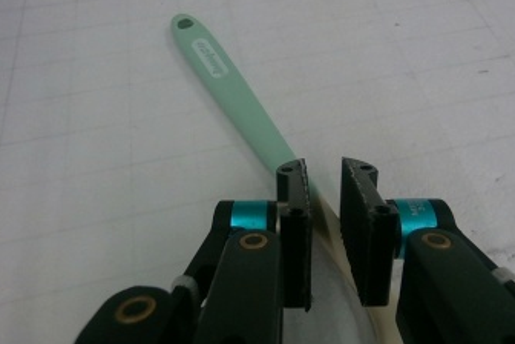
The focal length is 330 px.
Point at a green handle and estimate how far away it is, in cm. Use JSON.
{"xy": [209, 60], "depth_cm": 13.9}
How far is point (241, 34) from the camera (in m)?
0.15
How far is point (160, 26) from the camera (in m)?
0.15
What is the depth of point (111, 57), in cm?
14.5
